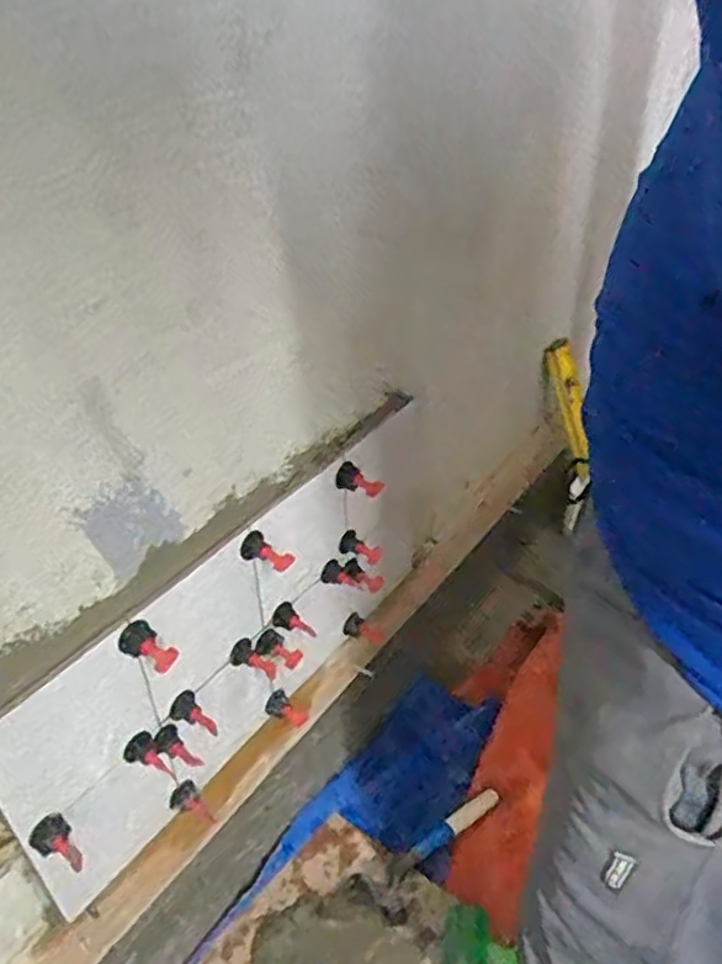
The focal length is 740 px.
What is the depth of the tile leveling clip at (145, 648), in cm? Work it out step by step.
Edge pixels: (124, 627), (170, 669)
True span ≈ 5.4 cm
Apparent span = √((170 − 124)² + (669 − 627)²) = 62 px
Distance from the camera = focal length × true span ÷ apparent span = 740 × 5.4 ÷ 62 = 64.5 cm
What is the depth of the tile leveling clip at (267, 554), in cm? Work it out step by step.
Edge pixels: (243, 539), (287, 570)
True span ≈ 5.4 cm
Apparent span = √((287 − 243)² + (570 − 539)²) = 54 px
Distance from the camera = focal length × true span ÷ apparent span = 740 × 5.4 ÷ 54 = 74.0 cm
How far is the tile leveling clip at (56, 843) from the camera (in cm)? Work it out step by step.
Edge pixels: (37, 822), (83, 868)
True span ≈ 5.6 cm
Apparent span = √((83 − 37)² + (868 − 822)²) = 65 px
Distance from the camera = focal length × true span ÷ apparent span = 740 × 5.6 ÷ 65 = 63.8 cm
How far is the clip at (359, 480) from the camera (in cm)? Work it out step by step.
Edge pixels: (337, 469), (378, 496)
True span ≈ 5.5 cm
Apparent span = √((378 − 337)² + (496 − 469)²) = 49 px
Distance from the camera = focal length × true span ÷ apparent span = 740 × 5.5 ÷ 49 = 83.1 cm
